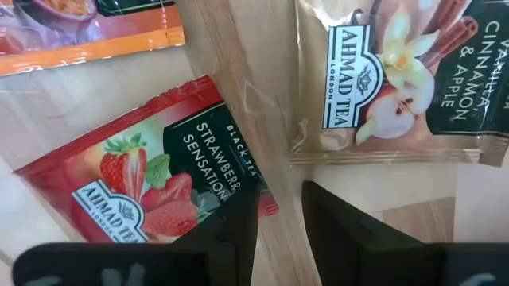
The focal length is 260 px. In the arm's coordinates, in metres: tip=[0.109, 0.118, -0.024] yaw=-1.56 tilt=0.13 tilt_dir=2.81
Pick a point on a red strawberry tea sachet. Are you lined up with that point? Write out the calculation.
Red strawberry tea sachet: at (152, 191)
Where the gripper would land: (279, 188)
Error right in the image: about -0.049 m
Error up in the image: about 0.006 m
Image right, in the arm's axes = (cos(yaw), sin(yaw)) = (cos(-1.56), sin(-1.56)) = (0.011, -1.000)
Image up, in the arm's axes = (-sin(yaw), cos(yaw)) = (1.000, 0.011)
Move = error right * image right + error up * image up = -0.049 * (0.011, -1.000) + 0.006 * (1.000, 0.011) = (0.005, 0.049) m
Goal = tip + move = (0.109, 0.118) + (0.005, 0.049) = (0.114, 0.167) m
Distance to move = sqrt(0.005^2 + 0.049^2) = 0.049 m
Lined up (within 0.02 m)? 0.049 >= 0.02, so no
